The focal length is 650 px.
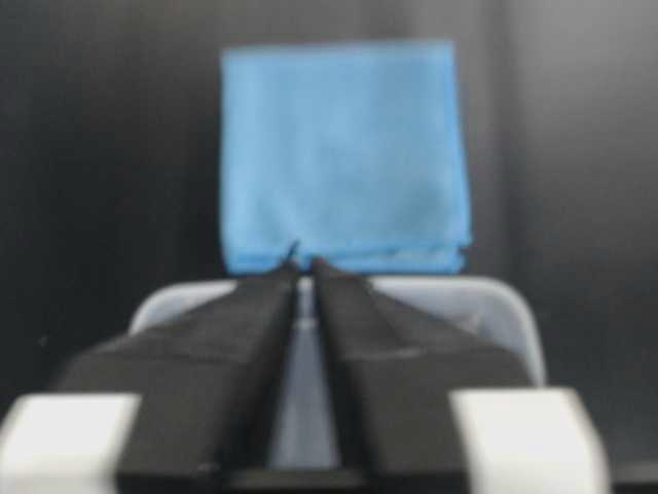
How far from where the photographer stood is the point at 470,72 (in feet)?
1.43

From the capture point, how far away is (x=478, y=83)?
0.43m

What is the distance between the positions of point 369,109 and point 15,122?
24.6cm

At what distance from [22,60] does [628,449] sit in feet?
1.54

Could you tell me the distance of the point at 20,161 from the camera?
44.6 centimetres

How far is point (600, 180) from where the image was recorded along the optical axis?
405 millimetres

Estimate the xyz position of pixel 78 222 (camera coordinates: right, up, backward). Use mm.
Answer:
(-157, 13, -430)

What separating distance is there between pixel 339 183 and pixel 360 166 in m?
0.02

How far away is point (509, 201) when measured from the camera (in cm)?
40.7

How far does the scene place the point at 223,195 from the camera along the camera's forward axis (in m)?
0.42

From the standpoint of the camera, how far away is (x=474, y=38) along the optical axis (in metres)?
0.44

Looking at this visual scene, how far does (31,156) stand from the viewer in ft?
1.47

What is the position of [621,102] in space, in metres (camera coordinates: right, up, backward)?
(0.195, 0.090, -0.417)

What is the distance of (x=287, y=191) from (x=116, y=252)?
0.12 metres

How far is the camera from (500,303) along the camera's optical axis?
34.3cm

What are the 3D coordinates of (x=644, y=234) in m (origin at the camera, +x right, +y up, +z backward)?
(0.197, 0.005, -0.393)

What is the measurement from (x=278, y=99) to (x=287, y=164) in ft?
0.16

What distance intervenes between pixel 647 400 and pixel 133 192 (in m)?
0.34
